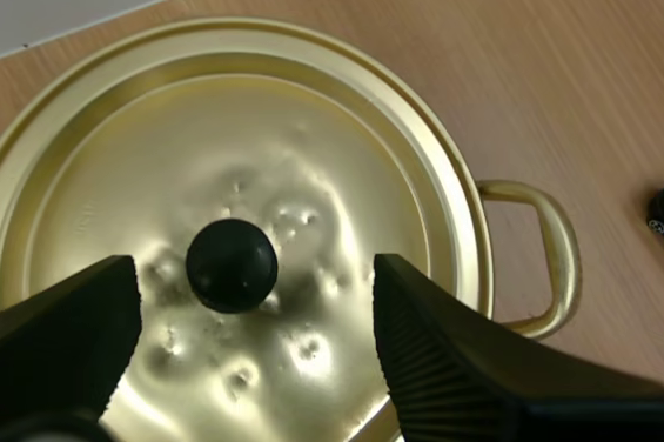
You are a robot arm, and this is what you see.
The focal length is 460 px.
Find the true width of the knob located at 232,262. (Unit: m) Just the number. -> 0.025
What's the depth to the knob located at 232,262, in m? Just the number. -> 0.124
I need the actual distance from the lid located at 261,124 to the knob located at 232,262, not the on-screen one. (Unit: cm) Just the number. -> 5.6
